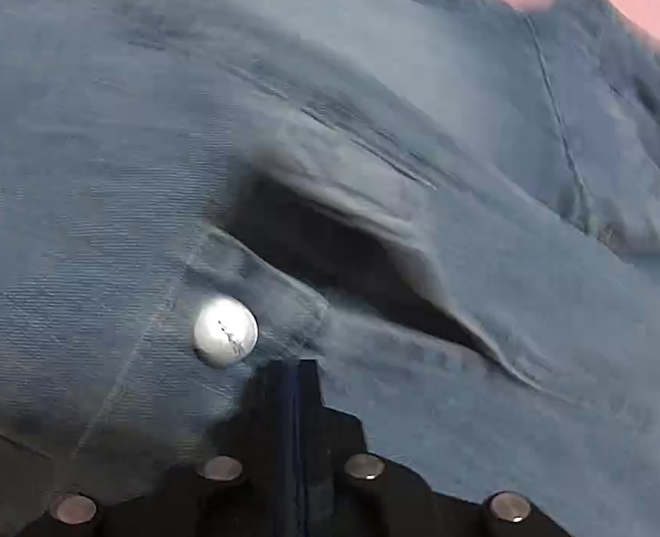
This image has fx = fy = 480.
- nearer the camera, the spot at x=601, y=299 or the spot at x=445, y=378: spot at x=445, y=378
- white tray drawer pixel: no white tray drawer visible
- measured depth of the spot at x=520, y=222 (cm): 15.7
